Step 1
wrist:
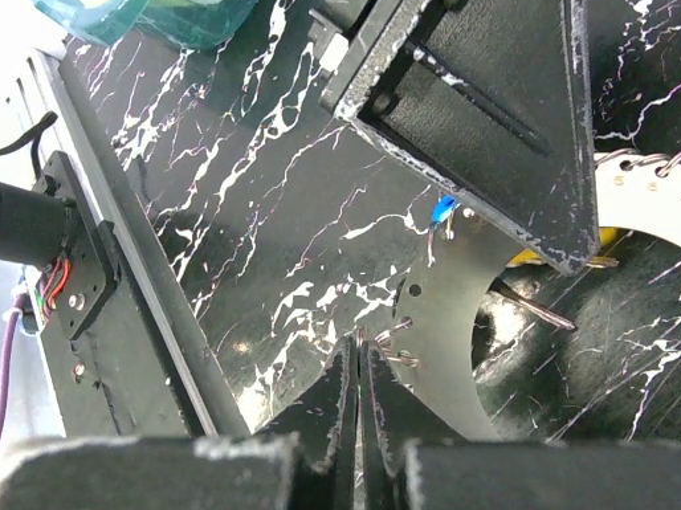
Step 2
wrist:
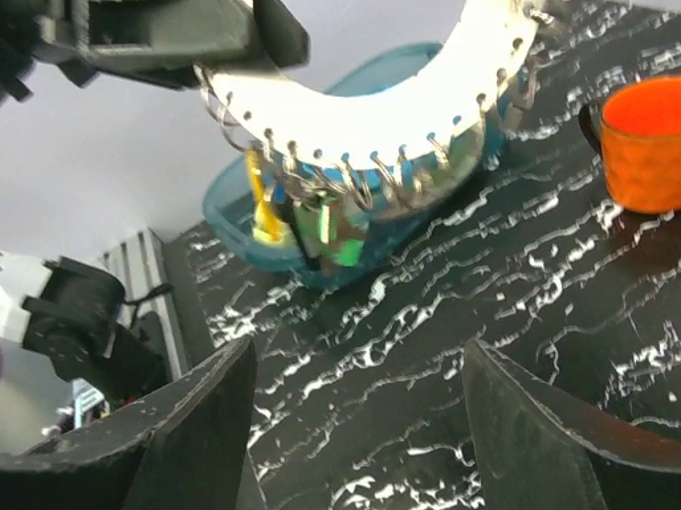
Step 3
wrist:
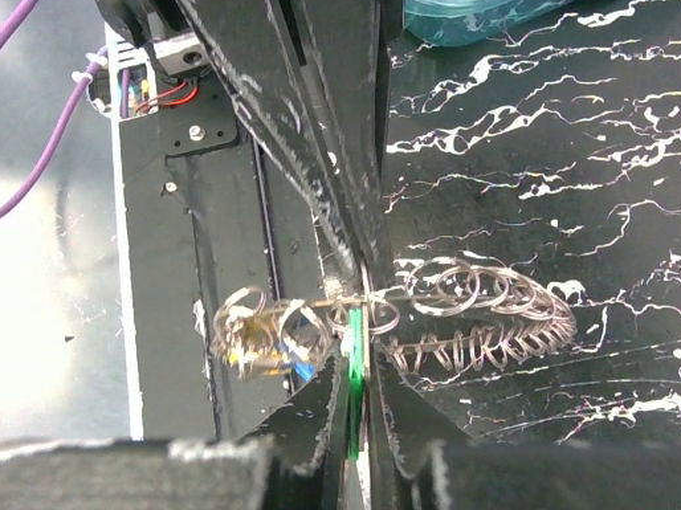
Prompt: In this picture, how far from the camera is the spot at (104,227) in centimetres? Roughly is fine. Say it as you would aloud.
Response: Forty-seven centimetres.

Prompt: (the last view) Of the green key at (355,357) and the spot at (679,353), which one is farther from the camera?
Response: The spot at (679,353).

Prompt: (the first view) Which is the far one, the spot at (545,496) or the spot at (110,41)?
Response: The spot at (110,41).

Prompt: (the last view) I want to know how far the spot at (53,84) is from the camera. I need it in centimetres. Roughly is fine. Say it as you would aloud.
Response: Fifty-three centimetres.

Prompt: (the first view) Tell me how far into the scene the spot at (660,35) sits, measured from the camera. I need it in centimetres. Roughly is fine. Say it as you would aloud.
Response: Twenty centimetres.

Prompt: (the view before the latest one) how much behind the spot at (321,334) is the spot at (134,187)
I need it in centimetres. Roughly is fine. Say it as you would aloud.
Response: Twenty-six centimetres.

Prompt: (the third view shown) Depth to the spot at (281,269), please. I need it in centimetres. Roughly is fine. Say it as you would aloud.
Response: Forty-four centimetres.

